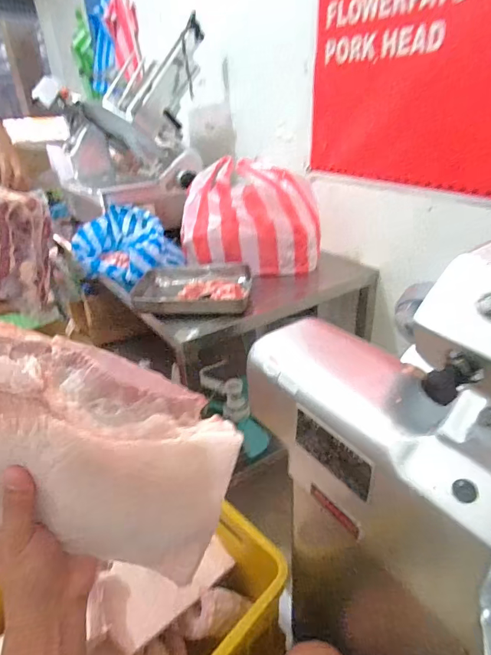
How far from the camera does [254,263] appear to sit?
1.191 meters

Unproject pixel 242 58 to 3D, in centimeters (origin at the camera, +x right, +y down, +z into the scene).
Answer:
(-1.2, -101.7, 153.0)

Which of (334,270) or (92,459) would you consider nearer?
(92,459)

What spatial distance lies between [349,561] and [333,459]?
0.977 ft

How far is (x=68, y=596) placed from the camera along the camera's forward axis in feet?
1.127

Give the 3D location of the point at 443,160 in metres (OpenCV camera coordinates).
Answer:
(0.479, -0.405, 0.981)

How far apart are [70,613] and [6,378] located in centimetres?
20.8

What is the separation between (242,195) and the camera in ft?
3.644

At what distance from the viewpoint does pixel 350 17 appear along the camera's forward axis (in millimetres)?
1056

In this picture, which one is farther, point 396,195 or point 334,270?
point 334,270

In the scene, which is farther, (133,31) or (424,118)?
(133,31)

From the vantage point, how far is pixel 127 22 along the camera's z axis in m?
2.091

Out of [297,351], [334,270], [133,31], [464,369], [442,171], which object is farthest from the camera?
[133,31]

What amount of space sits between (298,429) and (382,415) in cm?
11.4

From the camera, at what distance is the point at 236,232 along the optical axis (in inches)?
45.53

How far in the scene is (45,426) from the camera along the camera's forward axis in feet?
0.999

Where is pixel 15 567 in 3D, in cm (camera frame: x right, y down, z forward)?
(-18.1, 18.9, 31.9)

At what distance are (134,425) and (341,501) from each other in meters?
0.332

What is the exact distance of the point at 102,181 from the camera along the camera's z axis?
5.273 ft

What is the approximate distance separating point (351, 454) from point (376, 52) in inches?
41.04

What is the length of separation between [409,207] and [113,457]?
3.461 feet

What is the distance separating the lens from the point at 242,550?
0.815 metres

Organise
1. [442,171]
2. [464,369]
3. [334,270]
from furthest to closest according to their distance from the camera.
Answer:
[334,270] > [442,171] > [464,369]
